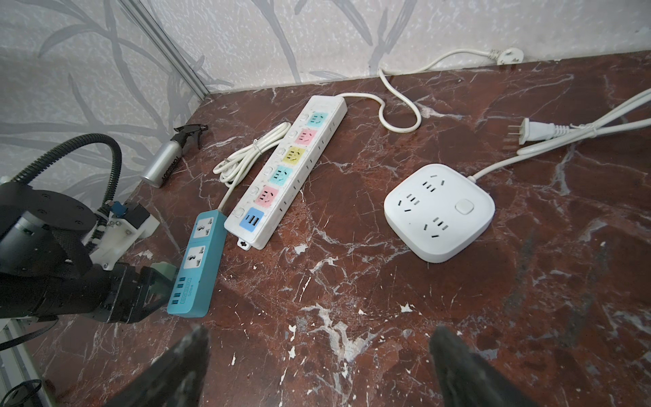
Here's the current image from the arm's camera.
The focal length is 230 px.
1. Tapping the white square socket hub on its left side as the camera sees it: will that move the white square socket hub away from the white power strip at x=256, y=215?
Yes.
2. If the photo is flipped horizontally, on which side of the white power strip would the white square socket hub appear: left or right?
Left.
